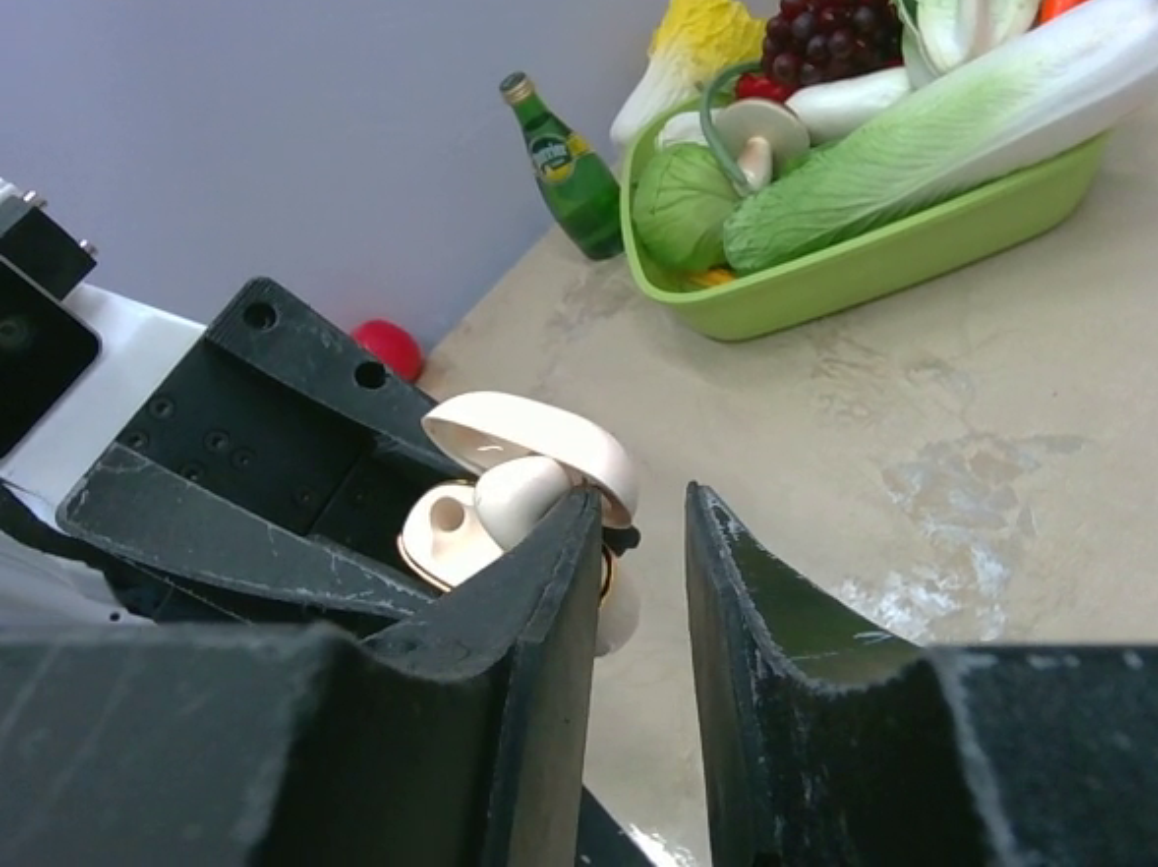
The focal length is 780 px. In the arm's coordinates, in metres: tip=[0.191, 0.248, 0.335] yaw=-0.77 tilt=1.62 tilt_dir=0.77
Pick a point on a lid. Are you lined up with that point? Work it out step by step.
Lid: at (482, 429)
Where the gripper would land if it went straight down: (637, 500)
Offset right in the picture ≈ -0.025 m
Offset up in the picture ≈ 0.013 m
Picture right, in the arm's axes = (cos(yaw), sin(yaw)) = (cos(-0.77), sin(-0.77)) = (0.718, -0.696)
Picture up, in the arm's axes = (-sin(yaw), cos(yaw)) = (0.696, 0.718)
Move = offset right * picture right + offset up * picture up = -0.025 * (0.718, -0.696) + 0.013 * (0.696, 0.718) = (-0.009, 0.027) m
Goal = tip + move = (0.191, 0.248) + (-0.009, 0.027) = (0.182, 0.275) m
Length of the move = sqrt((-0.009)^2 + 0.027^2) = 0.028 m
Lined up (within 0.02 m)? 0.028 >= 0.02, so no
